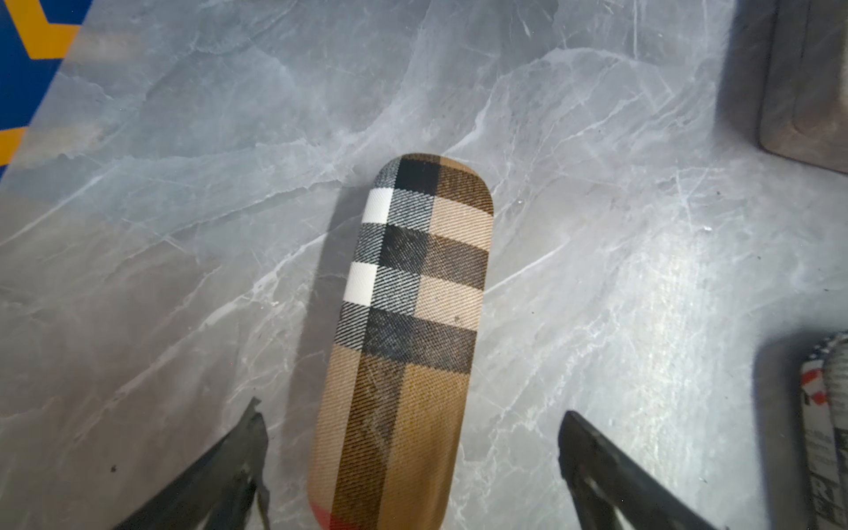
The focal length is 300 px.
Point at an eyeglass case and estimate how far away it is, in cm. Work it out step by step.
Location: (408, 339)
Opposite edges: (335, 334), (473, 359)
Span in pixels = √((473 − 335)² + (359 − 334)²) = 140 px
True span ≈ 5.7 cm
Distance = focal length × true span / span in pixels = 300 × 5.7 / 140 = 12.2 cm
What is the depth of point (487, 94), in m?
0.18
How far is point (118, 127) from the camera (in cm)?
19.3
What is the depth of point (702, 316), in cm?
14.5
